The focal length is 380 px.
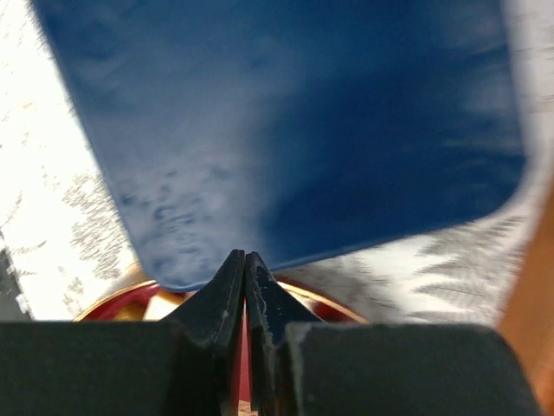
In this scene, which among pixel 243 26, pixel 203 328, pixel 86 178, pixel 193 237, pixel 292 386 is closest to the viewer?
pixel 292 386

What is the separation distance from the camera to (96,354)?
3.1 centimetres

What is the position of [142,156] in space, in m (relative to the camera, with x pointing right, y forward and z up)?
(-0.062, 0.166, 0.023)

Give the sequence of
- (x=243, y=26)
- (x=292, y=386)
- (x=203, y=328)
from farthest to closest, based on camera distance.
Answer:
(x=243, y=26) → (x=203, y=328) → (x=292, y=386)

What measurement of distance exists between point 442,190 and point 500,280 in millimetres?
116

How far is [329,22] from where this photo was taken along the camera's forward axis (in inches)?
5.90

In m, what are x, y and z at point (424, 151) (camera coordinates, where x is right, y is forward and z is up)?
(0.061, 0.160, 0.023)

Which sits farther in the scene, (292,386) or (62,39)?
(62,39)

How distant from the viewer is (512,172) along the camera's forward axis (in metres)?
0.16

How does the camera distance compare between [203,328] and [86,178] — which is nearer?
[203,328]

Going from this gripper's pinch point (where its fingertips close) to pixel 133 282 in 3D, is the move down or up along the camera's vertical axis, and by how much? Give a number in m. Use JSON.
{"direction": "down", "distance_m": 0.033}

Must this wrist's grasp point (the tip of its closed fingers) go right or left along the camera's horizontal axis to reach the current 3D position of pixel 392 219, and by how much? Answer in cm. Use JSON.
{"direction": "right", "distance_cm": 6.3}

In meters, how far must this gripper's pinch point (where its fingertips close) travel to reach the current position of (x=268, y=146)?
0.05

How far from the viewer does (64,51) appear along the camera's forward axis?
0.16m

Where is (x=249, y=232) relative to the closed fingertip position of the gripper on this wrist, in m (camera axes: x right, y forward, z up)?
(0.000, 0.024, 0.009)

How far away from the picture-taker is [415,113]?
15.7cm

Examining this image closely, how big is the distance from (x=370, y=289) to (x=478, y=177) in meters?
0.11

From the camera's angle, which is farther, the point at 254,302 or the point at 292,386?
the point at 254,302

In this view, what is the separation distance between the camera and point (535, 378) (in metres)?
0.21

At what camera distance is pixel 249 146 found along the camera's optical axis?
0.16 m

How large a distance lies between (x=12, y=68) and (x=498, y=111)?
10.52 inches

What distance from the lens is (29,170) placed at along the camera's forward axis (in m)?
0.24

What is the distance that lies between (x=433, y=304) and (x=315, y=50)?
0.589 feet

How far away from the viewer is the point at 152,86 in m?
0.16

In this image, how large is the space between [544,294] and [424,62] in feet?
0.48

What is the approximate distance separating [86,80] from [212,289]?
120mm

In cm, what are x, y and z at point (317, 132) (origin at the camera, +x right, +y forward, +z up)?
(1.7, 16.1, 3.2)
